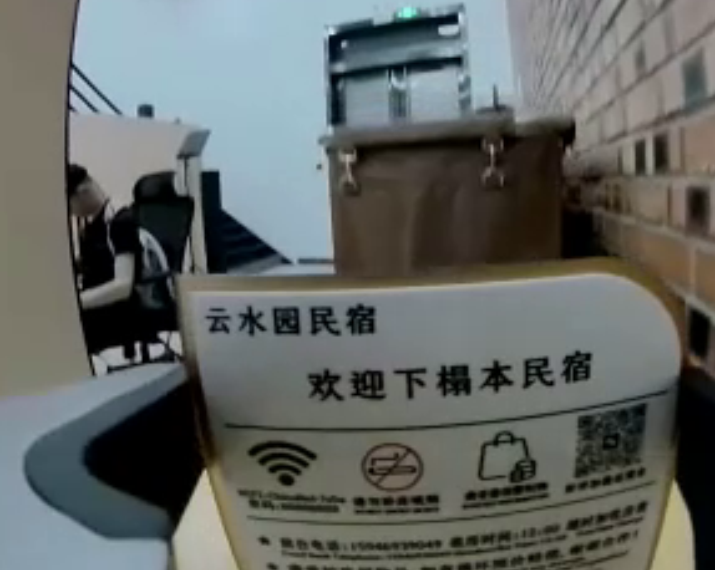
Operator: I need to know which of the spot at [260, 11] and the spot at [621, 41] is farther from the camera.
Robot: The spot at [260, 11]
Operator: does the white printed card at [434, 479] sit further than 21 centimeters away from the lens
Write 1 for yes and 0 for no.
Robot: 0
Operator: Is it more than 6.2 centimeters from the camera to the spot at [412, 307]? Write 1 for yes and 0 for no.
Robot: 1
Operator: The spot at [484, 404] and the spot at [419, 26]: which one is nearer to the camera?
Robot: The spot at [484, 404]
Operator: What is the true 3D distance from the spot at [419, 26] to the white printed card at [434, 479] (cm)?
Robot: 475.2 centimeters
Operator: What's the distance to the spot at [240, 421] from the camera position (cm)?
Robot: 9.7 centimeters
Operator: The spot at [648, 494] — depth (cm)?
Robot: 8.2 centimeters
